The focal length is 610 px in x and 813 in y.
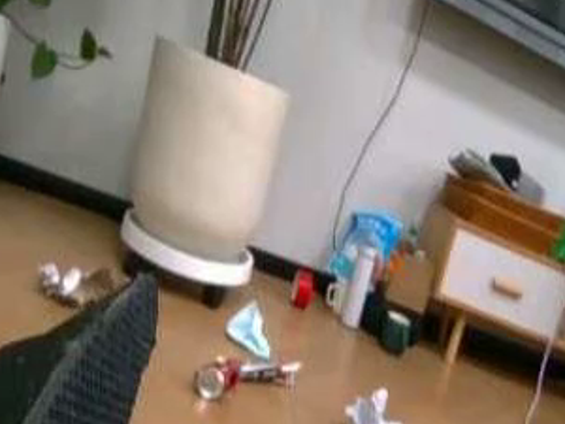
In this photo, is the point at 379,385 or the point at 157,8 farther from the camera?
the point at 157,8

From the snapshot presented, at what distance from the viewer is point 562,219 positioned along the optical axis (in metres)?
2.054

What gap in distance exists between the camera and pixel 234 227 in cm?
172.5

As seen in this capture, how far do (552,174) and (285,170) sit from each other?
1.053 metres

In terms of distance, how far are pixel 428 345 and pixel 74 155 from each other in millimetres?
1312

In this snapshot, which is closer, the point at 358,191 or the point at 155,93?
the point at 155,93

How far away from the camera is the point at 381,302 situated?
202.7 centimetres

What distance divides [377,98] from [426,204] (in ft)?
1.151

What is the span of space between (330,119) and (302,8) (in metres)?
0.299

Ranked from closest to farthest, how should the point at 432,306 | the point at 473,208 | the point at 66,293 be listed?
the point at 66,293 → the point at 473,208 → the point at 432,306

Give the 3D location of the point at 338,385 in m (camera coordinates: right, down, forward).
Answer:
(0.147, 0.338, 1.552)

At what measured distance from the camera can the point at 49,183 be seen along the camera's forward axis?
2.114m

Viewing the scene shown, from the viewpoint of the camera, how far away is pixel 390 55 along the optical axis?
219.4 cm

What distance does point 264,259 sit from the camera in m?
2.233

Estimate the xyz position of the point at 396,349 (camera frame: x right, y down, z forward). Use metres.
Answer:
(0.372, 0.333, 1.920)

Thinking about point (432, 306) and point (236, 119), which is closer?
point (236, 119)

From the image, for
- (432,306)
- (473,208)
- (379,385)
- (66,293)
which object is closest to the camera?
(66,293)

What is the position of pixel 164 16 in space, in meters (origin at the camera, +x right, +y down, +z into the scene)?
(-0.379, -0.480, 2.116)

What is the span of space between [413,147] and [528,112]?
1.540ft

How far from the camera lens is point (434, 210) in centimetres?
220.4

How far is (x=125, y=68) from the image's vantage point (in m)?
2.121

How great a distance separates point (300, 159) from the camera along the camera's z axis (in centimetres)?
221.0

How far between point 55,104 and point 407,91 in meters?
1.200
